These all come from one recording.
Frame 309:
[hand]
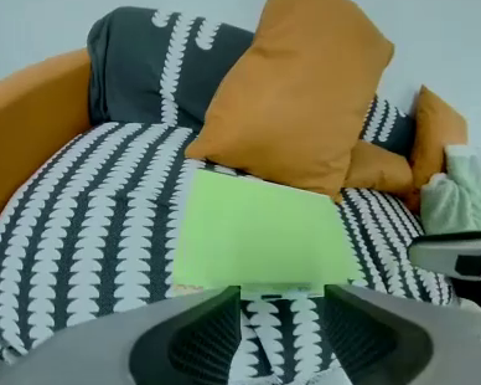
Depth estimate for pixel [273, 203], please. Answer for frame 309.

27.6 cm.

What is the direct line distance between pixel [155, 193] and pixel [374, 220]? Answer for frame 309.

52.4 cm.

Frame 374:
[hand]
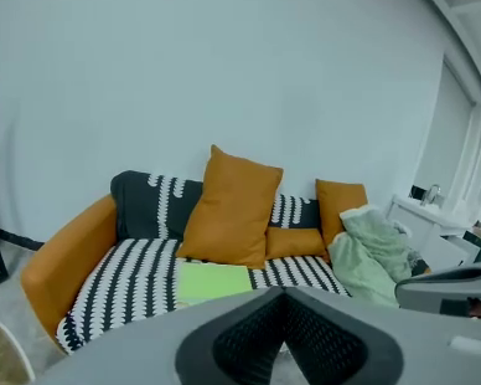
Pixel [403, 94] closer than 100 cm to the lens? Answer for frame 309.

Yes.

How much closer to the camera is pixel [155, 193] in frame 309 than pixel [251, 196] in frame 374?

51.8 cm.

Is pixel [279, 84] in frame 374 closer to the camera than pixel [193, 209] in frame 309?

No.

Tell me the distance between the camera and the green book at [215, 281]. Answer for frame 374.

62.9 cm.

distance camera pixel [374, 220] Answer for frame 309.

42.1 cm.

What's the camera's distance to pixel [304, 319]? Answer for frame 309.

22.4 cm.

